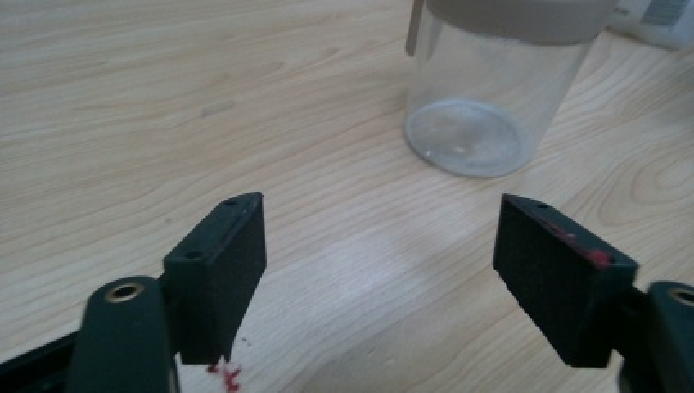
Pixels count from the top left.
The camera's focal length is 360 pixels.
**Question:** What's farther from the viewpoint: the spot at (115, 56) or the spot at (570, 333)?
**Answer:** the spot at (115, 56)

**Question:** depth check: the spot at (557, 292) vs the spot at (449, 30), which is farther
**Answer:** the spot at (449, 30)

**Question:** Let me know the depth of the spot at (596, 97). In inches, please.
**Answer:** 10.1 inches

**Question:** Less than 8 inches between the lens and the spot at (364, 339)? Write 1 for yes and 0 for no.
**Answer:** 1

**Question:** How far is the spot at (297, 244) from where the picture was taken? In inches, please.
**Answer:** 6.4 inches

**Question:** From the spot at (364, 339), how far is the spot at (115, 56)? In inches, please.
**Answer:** 11.1 inches

